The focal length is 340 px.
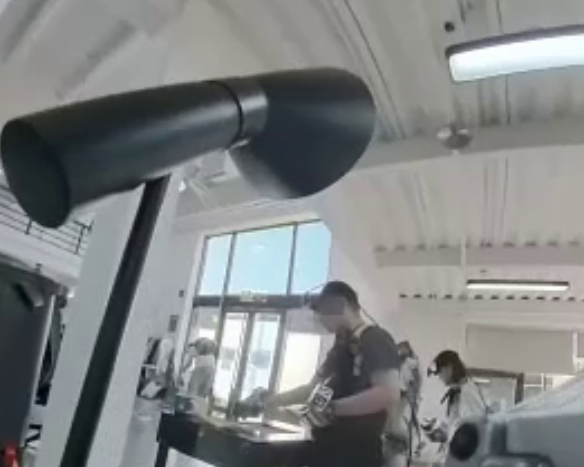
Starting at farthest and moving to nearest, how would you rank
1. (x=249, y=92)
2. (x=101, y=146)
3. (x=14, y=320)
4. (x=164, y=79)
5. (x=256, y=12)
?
(x=256, y=12)
(x=164, y=79)
(x=14, y=320)
(x=249, y=92)
(x=101, y=146)

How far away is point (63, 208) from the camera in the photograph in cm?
10.3

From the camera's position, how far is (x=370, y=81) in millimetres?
2244

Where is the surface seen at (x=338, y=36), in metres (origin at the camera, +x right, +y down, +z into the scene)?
(0.318, -1.098, 1.960)

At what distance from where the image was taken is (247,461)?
1.051 m

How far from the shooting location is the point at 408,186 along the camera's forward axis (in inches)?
128.83

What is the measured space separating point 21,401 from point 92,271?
0.606 meters

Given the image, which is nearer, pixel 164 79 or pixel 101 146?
pixel 101 146

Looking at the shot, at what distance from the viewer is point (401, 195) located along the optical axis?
134.30 inches

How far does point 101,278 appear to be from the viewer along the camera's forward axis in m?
0.942

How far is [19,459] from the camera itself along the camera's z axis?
77.8 cm

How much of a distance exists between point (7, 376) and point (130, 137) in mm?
1294

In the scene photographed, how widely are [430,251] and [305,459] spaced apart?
3.536 metres

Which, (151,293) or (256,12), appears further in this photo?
(256,12)

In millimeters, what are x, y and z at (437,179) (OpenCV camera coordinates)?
(1257, -477, 3138)

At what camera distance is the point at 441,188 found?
3.245 metres

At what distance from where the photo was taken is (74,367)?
2.709ft

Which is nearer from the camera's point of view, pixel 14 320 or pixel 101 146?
pixel 101 146

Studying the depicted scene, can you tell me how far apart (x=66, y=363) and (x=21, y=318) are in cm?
32.1

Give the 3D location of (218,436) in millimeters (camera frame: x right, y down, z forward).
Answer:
(-237, 780, 1140)

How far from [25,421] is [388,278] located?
4990mm

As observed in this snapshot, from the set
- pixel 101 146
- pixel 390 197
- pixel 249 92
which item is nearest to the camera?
pixel 101 146

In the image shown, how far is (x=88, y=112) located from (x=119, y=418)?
3.481ft
